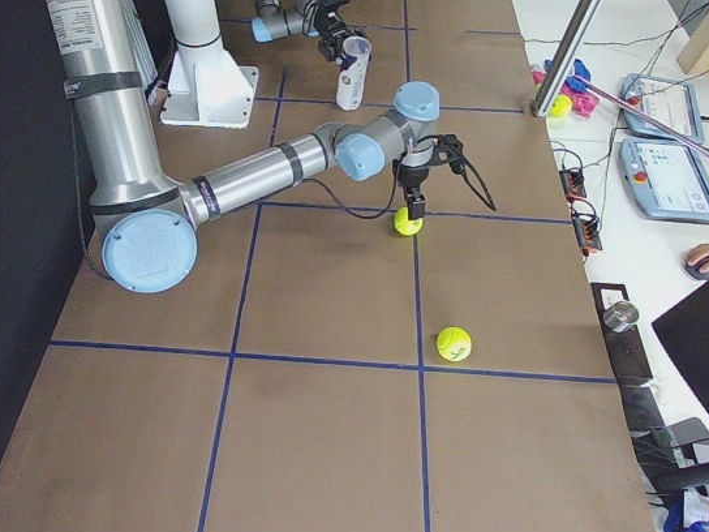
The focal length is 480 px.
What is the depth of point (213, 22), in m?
1.243
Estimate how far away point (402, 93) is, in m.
0.805
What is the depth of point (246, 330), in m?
1.055
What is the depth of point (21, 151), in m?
1.017
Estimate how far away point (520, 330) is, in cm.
105.7
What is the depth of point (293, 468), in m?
0.898
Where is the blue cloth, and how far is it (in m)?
(581, 72), 1.698 m
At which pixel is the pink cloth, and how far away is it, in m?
(585, 103), 1.602 m
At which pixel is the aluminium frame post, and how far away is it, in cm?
(563, 61), 128.2 cm
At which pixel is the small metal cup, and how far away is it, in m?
(618, 316), 1.079 m
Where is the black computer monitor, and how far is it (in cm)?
(700, 338), 89.7 cm
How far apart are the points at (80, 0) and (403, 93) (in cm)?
48.5
